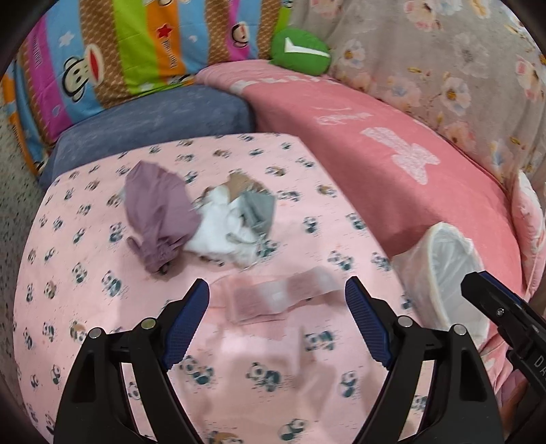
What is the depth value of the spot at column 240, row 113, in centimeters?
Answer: Approximately 65.2 cm
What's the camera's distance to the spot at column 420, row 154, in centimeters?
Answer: Approximately 49.3 cm
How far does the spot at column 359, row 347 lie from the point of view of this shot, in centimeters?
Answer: Approximately 20.5 cm
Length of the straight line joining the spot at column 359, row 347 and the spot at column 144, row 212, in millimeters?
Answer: Approximately 296 mm
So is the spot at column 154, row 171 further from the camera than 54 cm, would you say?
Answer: No
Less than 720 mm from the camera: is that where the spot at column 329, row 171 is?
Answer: Yes
